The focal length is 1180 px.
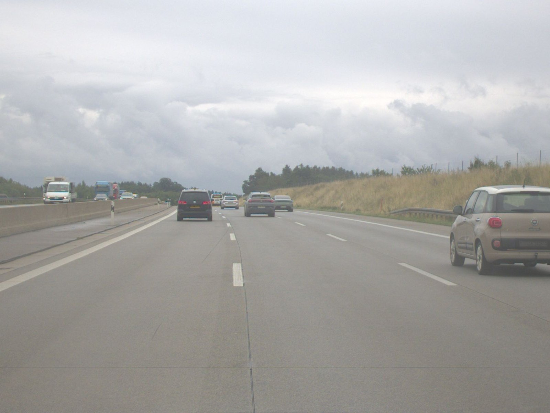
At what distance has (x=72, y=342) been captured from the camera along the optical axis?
12024mm

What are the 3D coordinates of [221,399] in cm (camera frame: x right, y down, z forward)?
(-40, 142, 872)

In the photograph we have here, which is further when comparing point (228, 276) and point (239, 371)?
point (228, 276)

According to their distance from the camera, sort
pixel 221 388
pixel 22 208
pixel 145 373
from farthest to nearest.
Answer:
pixel 22 208
pixel 145 373
pixel 221 388

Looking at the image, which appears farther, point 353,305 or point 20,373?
point 353,305

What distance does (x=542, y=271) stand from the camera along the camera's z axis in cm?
1989

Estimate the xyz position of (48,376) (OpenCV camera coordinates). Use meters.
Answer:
(-1.87, 1.39, 9.76)

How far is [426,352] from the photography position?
447 inches

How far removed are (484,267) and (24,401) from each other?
15.2m

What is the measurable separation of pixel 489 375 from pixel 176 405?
298 centimetres

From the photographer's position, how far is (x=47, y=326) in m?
13.3

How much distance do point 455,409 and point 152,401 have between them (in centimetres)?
219

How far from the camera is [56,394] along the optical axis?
8933 mm

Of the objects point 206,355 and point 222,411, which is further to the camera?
point 206,355

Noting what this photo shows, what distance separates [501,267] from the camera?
20571 millimetres

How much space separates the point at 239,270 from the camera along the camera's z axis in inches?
904

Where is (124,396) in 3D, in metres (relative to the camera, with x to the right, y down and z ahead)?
(-1.12, 1.40, 8.77)

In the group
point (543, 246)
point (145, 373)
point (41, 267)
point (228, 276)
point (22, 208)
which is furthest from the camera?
point (22, 208)

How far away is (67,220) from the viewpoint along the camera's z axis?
48.8 meters

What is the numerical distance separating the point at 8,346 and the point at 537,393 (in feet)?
17.4

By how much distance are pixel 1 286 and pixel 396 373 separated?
1023 centimetres

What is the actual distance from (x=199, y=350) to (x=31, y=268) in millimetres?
12485

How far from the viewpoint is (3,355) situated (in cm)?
1099
